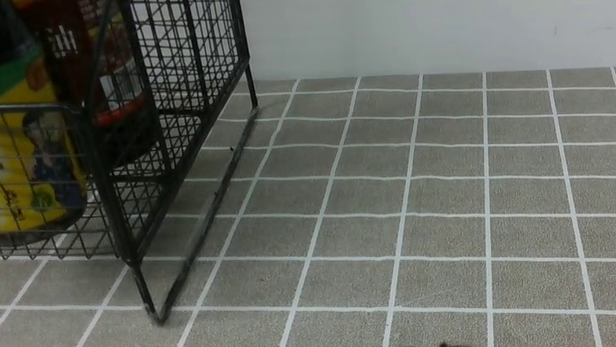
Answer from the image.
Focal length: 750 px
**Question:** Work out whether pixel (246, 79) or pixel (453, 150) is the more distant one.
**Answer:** Pixel (246, 79).

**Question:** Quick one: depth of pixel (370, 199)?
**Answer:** 0.452 m.

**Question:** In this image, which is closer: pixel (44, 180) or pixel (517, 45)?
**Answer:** Pixel (44, 180).

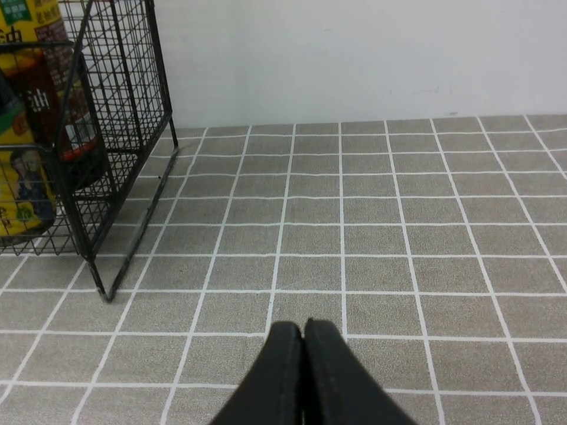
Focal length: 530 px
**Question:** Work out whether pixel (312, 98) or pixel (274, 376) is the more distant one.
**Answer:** Pixel (312, 98).

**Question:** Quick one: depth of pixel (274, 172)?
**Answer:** 0.506 m.

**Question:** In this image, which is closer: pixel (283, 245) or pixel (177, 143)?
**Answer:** Pixel (283, 245).

